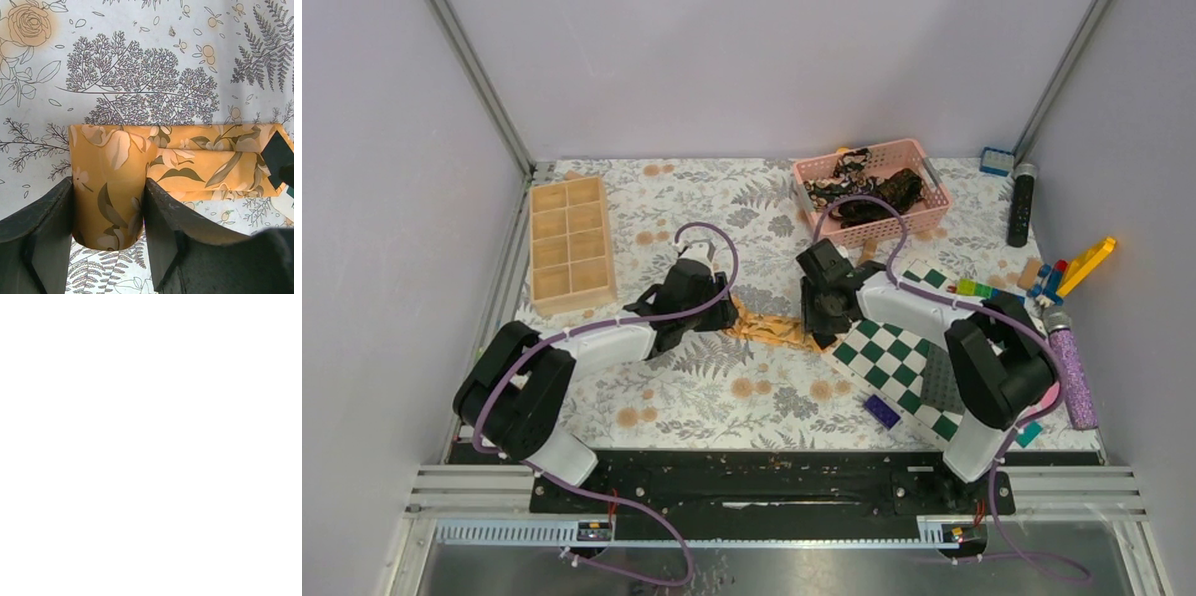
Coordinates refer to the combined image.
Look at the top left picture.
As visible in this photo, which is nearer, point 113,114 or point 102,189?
point 102,189

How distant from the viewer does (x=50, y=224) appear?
0.080m

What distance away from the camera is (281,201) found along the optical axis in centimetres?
28.2

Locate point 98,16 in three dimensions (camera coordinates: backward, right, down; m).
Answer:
(-0.180, -0.034, -0.091)

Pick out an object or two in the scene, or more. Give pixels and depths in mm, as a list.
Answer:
- black label [277,160]: 267 mm

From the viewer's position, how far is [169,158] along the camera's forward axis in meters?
0.207

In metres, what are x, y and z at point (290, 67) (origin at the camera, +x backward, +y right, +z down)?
(-0.276, 0.138, -0.077)

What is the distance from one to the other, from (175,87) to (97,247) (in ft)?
0.460

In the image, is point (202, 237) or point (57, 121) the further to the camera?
point (57, 121)

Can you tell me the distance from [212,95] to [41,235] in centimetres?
19.6

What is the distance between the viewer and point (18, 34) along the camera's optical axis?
0.513 ft

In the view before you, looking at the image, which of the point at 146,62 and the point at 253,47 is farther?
the point at 253,47

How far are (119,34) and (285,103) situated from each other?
18.2 centimetres

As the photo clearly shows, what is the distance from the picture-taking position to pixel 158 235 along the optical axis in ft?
0.306

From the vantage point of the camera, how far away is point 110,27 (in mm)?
185

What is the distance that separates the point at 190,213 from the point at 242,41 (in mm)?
202

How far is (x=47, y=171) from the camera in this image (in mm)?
170

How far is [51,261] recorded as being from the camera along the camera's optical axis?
0.079 m
